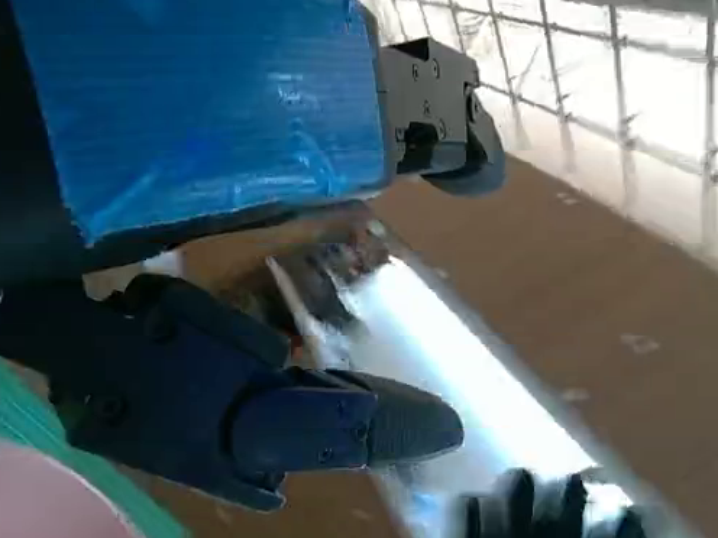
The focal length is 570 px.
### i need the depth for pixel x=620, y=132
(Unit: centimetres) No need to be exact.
Its depth is about 311 cm.

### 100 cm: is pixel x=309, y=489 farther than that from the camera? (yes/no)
yes

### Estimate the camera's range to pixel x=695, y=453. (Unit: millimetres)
Estimated at 1635 mm.

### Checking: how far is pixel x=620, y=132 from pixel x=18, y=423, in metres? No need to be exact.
About 3.29 m apart.

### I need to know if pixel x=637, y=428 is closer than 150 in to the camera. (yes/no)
yes

